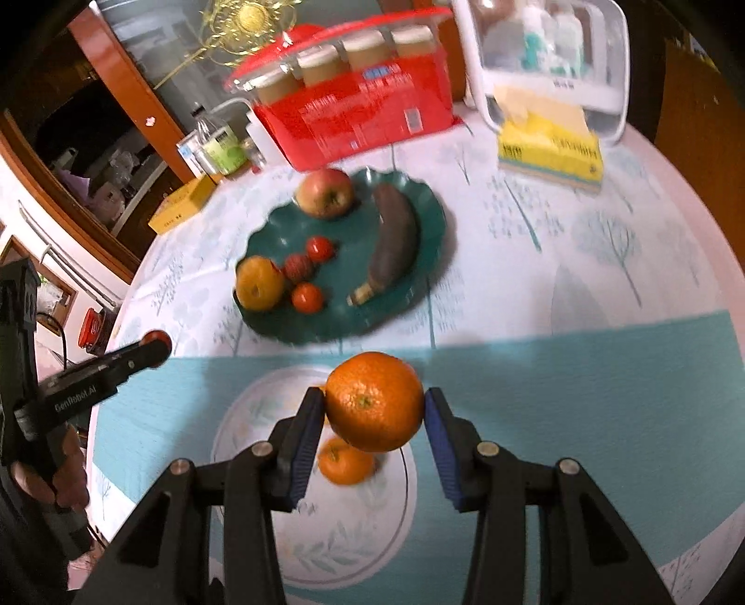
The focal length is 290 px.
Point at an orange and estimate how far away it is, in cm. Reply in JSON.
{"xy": [375, 401], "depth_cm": 11.0}
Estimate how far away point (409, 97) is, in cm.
31.5
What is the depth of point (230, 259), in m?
0.375
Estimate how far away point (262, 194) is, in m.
0.442
